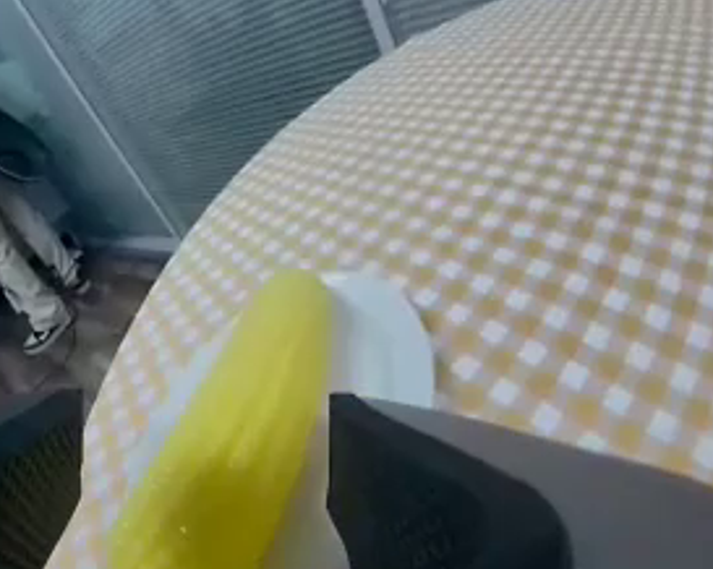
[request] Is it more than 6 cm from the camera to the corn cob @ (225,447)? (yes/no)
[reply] yes
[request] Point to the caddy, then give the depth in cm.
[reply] no caddy in this image
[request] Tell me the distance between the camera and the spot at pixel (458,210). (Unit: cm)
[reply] 25.6 cm
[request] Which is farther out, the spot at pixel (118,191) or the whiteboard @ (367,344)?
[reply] whiteboard not found
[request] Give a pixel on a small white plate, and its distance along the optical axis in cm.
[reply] (382,340), 19.3 cm
